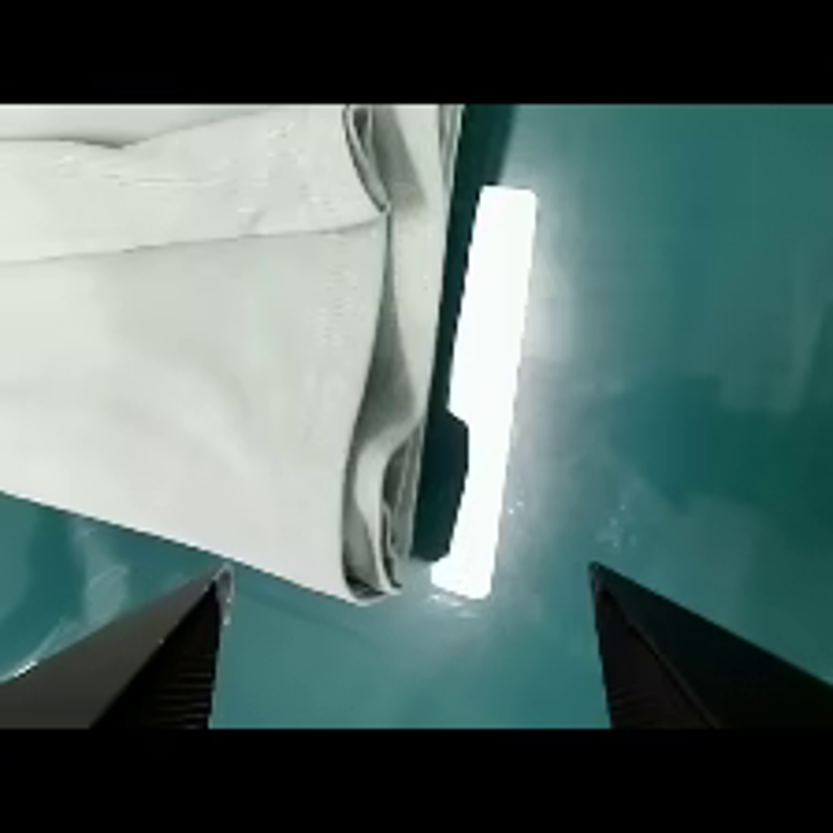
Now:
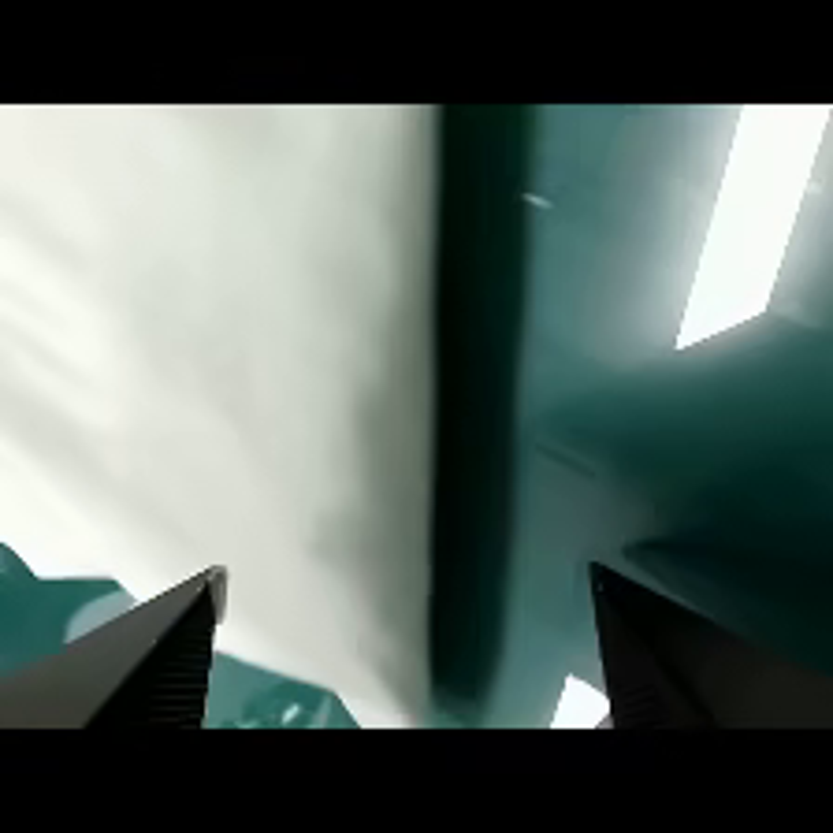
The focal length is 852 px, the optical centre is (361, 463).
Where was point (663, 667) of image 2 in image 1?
on the gripper
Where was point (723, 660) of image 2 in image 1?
on the gripper
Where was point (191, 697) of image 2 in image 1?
on the gripper
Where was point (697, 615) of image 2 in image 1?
on the gripper
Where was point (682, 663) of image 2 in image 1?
on the gripper
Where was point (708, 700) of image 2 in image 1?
on the gripper
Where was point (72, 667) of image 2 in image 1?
on the gripper
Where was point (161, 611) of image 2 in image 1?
on the gripper
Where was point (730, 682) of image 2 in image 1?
on the gripper
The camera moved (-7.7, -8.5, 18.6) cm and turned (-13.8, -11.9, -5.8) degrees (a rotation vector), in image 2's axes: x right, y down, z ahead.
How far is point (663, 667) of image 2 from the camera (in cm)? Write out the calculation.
Match in image 1: it moves with the camera, so can't triangulate
Estimated depth ≈ 13.5 cm
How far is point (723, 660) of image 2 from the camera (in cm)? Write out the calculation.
Match in image 1: it moves with the camera, so can't triangulate
Estimated depth ≈ 12.6 cm
